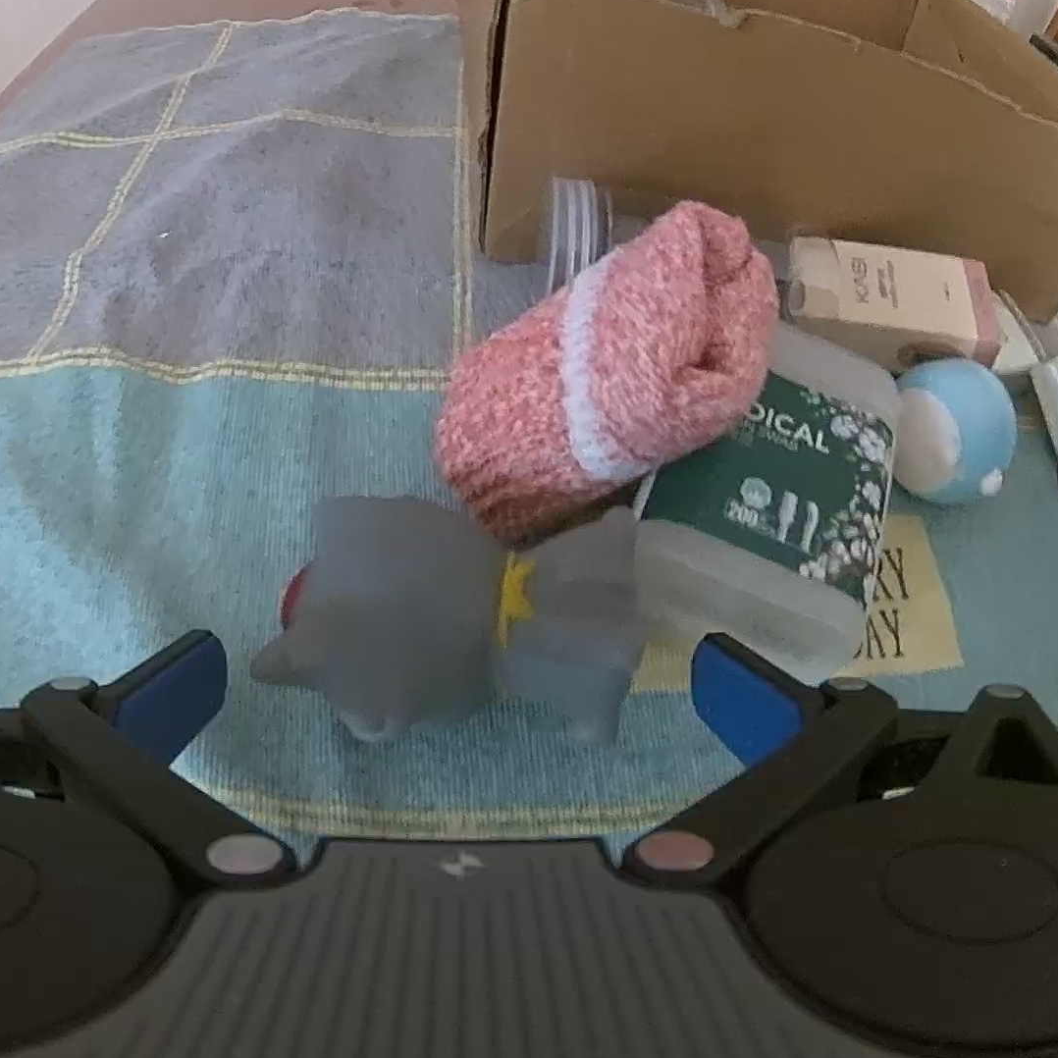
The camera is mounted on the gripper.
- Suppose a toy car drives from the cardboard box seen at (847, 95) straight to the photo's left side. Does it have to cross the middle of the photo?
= yes
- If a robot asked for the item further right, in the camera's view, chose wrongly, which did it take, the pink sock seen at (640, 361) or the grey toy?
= the grey toy
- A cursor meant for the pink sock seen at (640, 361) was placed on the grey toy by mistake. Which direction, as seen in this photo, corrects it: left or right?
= right
